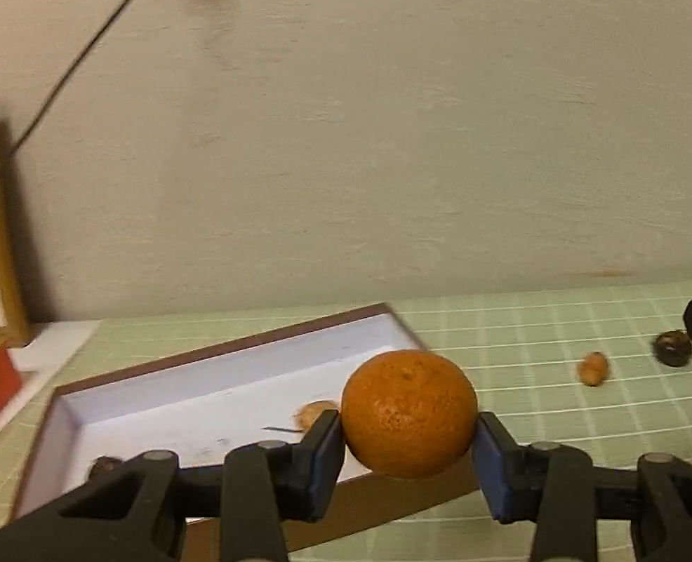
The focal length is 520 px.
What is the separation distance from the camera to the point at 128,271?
2.196 ft

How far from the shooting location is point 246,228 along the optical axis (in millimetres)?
616

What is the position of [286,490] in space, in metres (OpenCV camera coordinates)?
(-0.013, 0.044, 0.105)

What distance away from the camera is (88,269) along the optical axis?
0.681 meters

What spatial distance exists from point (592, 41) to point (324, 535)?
1.689 feet

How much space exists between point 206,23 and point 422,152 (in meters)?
0.288

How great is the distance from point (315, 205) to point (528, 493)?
0.515m

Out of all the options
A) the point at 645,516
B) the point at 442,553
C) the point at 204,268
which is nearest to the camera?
the point at 645,516

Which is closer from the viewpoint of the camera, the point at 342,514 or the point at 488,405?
the point at 342,514

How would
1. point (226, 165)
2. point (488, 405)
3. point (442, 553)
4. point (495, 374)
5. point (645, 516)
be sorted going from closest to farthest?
point (645, 516) < point (442, 553) < point (488, 405) < point (495, 374) < point (226, 165)

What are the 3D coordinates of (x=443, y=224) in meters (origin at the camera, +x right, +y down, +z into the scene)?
(0.108, -0.063, 0.572)

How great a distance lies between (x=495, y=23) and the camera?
47.6 centimetres

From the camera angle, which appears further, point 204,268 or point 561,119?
point 204,268

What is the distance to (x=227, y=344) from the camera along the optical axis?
0.464 metres

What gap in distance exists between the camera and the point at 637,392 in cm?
36.5

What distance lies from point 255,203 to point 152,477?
53.3 centimetres

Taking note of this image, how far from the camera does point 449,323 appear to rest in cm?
52.5

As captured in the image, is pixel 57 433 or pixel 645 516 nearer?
pixel 645 516

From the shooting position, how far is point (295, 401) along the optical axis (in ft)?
1.438

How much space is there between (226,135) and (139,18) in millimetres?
189

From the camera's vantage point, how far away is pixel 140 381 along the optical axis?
448 millimetres

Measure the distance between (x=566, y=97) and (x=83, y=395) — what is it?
56.2cm

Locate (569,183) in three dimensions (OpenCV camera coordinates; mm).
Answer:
(240, -108, 526)
